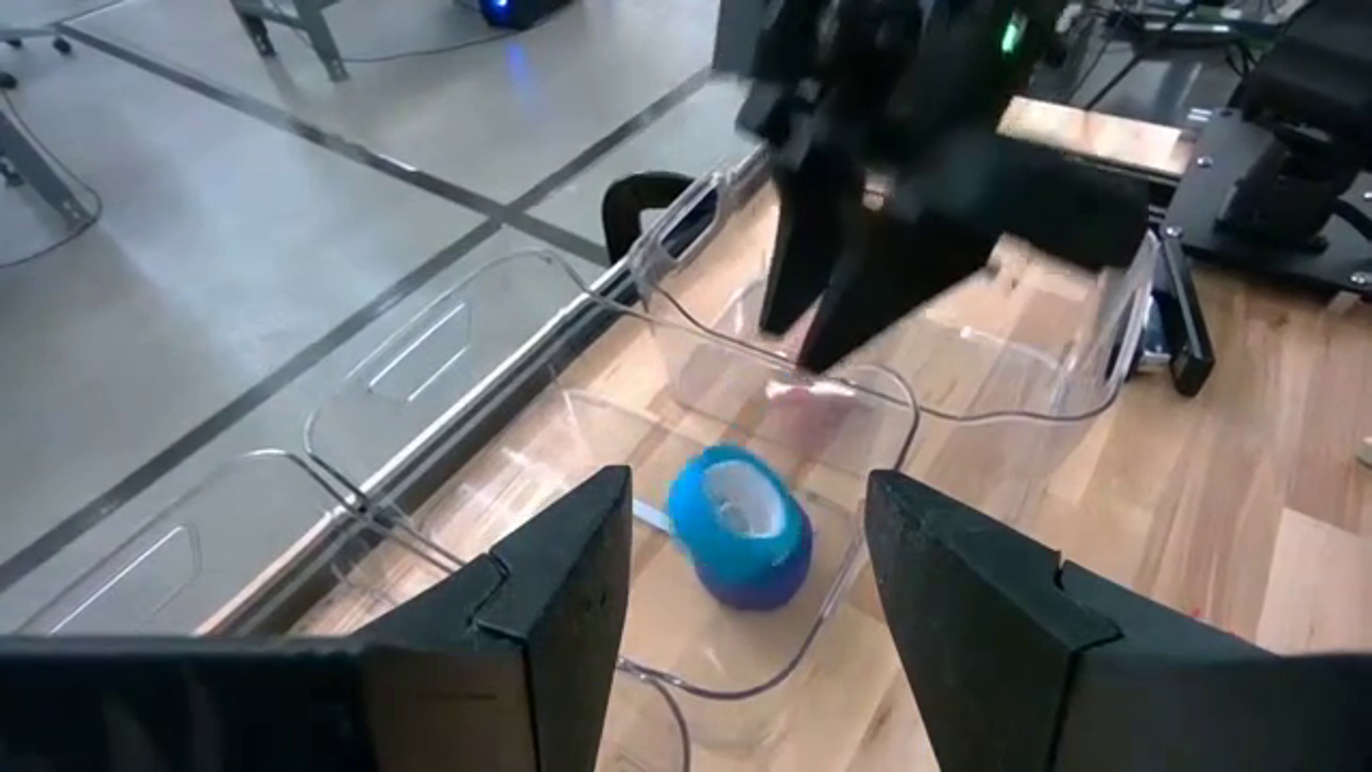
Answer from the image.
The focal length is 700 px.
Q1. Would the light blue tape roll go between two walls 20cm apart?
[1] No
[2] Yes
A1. 2

